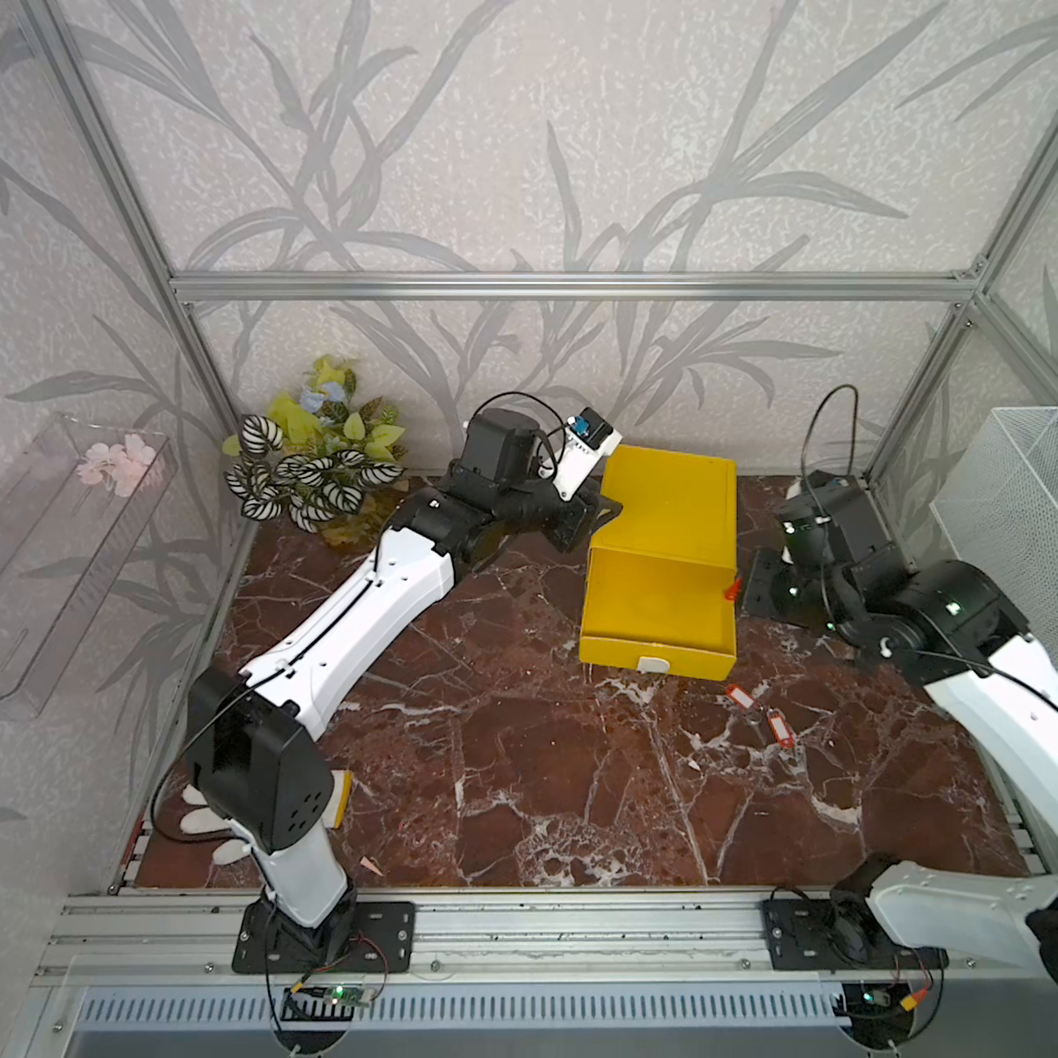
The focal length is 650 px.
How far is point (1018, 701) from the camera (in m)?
0.412
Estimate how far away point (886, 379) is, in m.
1.118
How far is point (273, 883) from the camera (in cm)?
57.5
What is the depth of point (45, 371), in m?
0.750
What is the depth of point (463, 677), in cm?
96.9
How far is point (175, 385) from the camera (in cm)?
101.7
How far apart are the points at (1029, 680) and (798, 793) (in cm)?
50.7
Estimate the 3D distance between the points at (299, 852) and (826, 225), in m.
1.004
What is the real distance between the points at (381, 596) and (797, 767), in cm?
66.1
